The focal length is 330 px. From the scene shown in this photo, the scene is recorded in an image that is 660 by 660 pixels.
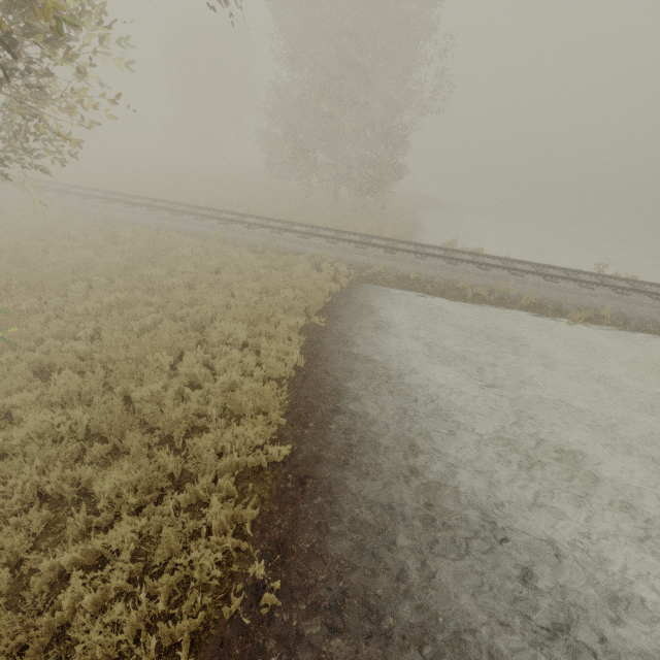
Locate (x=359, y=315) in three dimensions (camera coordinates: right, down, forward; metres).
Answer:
(1.00, -0.51, 11.18)

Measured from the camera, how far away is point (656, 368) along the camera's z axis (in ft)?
36.2

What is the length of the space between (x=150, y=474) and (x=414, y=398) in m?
5.55

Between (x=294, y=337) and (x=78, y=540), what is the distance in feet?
18.5

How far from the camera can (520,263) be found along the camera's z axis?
52.3 feet

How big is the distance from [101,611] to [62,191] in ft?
71.8

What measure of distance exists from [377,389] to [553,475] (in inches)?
150

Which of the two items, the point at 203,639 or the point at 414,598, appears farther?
the point at 414,598

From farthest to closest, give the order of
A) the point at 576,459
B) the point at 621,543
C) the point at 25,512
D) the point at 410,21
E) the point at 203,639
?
the point at 410,21, the point at 576,459, the point at 621,543, the point at 25,512, the point at 203,639

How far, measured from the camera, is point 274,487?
5.41 meters

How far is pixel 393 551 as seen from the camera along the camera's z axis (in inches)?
189

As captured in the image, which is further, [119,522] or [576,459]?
[576,459]

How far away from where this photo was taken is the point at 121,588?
3.96m

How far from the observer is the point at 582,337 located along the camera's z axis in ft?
40.3

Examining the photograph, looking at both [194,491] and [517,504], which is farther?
[517,504]

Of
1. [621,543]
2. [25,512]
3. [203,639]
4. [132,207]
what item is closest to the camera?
[203,639]

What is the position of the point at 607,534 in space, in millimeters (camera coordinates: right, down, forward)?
(4672, 3441, 5547)

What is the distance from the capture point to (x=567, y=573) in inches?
193

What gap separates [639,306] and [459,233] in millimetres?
13528

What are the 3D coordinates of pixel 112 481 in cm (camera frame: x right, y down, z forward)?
(-298, 207, 453)

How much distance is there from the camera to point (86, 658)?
3.28 meters

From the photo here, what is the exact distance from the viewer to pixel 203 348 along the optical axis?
26.0 ft
